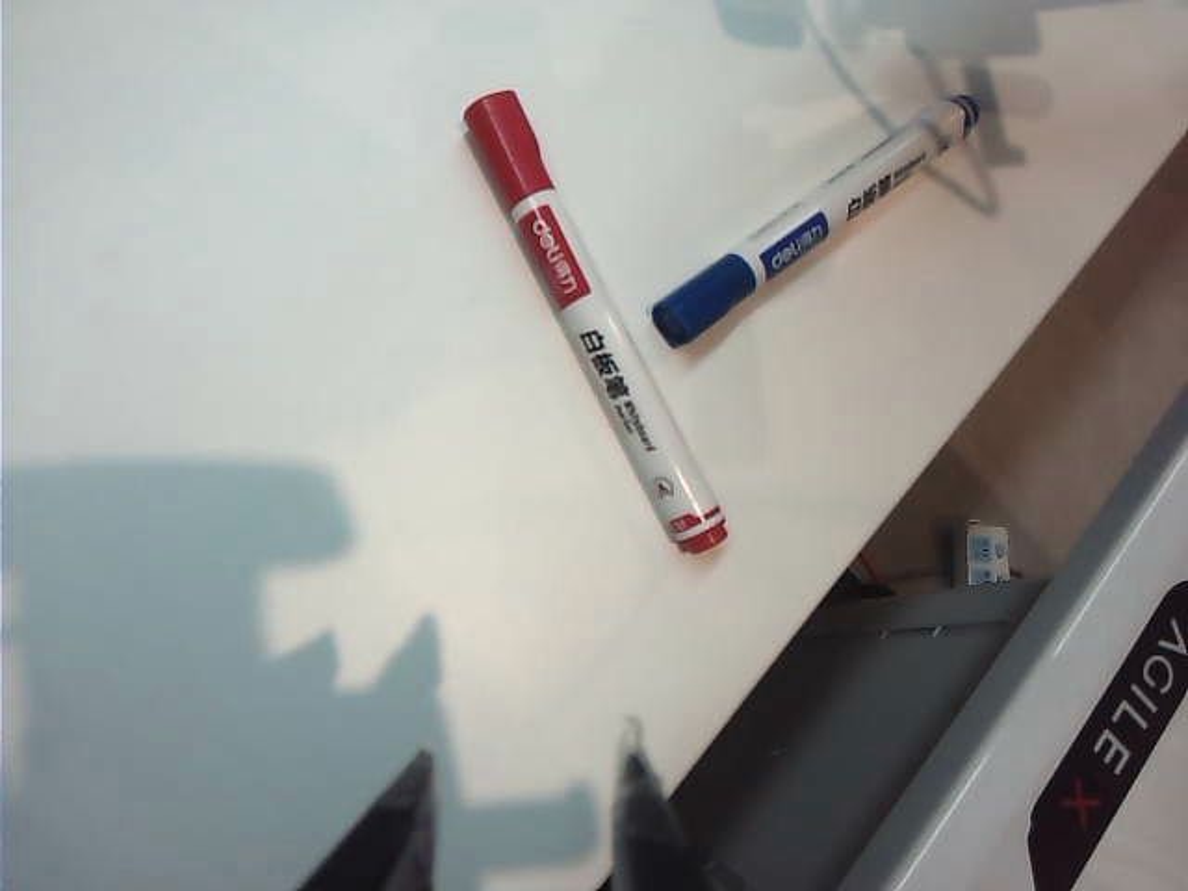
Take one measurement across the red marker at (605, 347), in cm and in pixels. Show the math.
Real size ~ 14.3 cm
Edge pixels: (483, 97), (705, 551)
Apparent size = sqrt((705 - 483)**2 + (551 - 97)**2) = 505 px
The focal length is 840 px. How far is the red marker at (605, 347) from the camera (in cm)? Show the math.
Distance from the camera = focal length * real size / apparent size = 840 * 14.3 / 505 = 23.8 cm
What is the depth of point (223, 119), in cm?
22.9
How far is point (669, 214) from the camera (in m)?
0.27
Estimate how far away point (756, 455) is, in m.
0.26
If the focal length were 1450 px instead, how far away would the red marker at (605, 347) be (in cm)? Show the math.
Distance from the camera = focal length * real size / apparent size = 1450 * 14.3 / 505 = 41.1 cm
